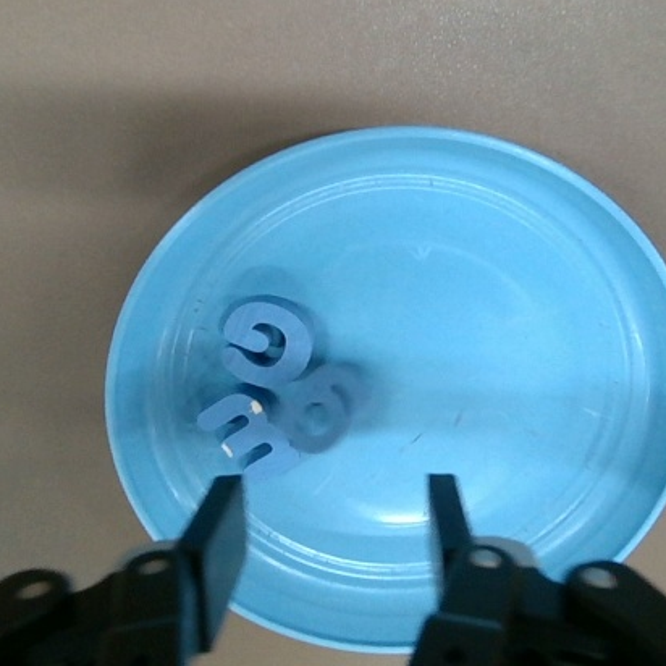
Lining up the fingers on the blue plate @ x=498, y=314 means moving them 54 millimetres right and 41 millimetres up.
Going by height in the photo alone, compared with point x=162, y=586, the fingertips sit higher.
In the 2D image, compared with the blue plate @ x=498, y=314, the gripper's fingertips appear lower.
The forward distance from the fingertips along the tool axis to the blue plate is 59 millimetres.
